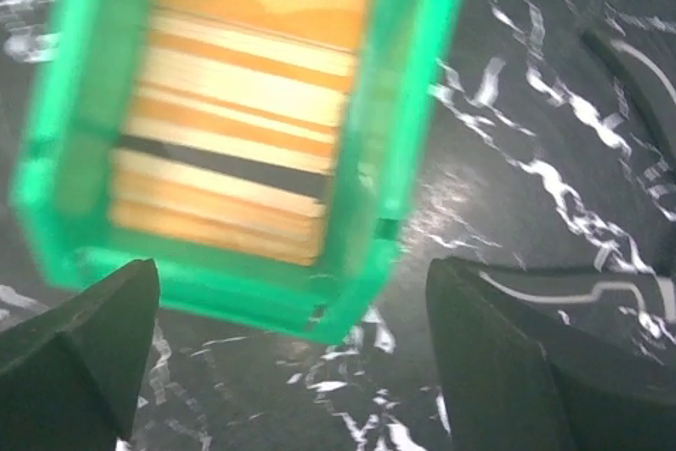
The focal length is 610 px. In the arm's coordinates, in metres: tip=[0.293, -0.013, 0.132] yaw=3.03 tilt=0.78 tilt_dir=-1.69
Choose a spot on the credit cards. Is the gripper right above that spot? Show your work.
Credit cards: pixel (249, 90)
Going straight down, the gripper lands at: (273, 214)
Offset right in the picture ≈ -0.010 m
Offset up in the picture ≈ 0.051 m
Picture right, in the arm's axes = (cos(yaw), sin(yaw)) = (cos(3.03), sin(3.03)) = (-0.994, 0.111)
Picture up, in the arm's axes = (-sin(yaw), cos(yaw)) = (-0.111, -0.994)
Move = offset right × picture right + offset up × picture up = -0.010 × (-0.994, 0.111) + 0.051 × (-0.111, -0.994) = (0.004, -0.052) m
Target = tip + move = (0.293, -0.013) + (0.004, -0.052) = (0.297, -0.065) m
Distance to move = √(0.004² + (-0.052)²) = 0.052 m
Lined up (within 0.02 m)? 0.052 ≥ 0.02, so no
